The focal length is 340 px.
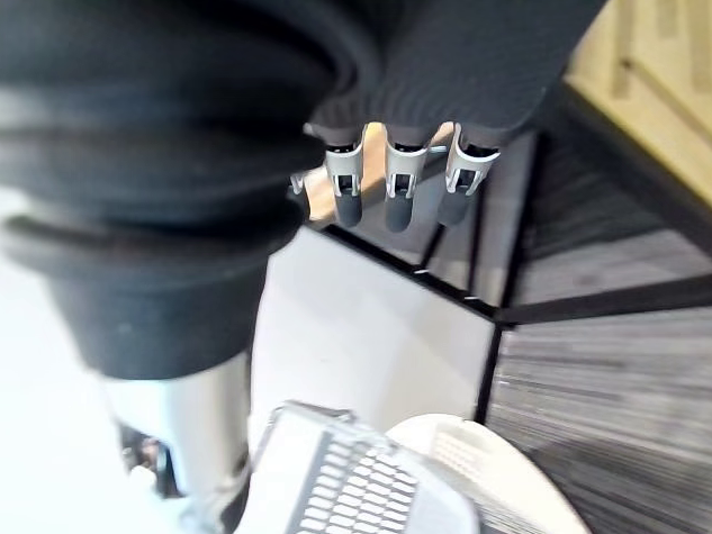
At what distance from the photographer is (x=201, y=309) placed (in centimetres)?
6.6

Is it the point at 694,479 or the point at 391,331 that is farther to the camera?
the point at 391,331

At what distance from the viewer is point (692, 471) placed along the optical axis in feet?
1.78

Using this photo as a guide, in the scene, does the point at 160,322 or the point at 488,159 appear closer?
the point at 160,322

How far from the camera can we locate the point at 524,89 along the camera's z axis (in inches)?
2.77

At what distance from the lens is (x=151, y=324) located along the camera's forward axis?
0.06 metres

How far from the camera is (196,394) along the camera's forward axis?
0.253ft

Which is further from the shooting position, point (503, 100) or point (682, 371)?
point (682, 371)

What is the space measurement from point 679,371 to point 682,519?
0.809 feet

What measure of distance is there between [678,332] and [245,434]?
83.5 centimetres

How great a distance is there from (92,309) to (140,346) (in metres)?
0.01

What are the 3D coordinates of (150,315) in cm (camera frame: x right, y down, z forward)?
(-3.9, 0.9, 6.3)

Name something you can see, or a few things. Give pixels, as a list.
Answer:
- basket (357, 491)

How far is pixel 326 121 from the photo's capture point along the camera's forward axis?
77mm

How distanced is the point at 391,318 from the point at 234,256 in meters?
0.82

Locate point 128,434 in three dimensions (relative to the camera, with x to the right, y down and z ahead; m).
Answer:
(-0.060, 0.045, 0.087)

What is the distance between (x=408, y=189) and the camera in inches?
6.71

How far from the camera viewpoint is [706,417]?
0.56 metres
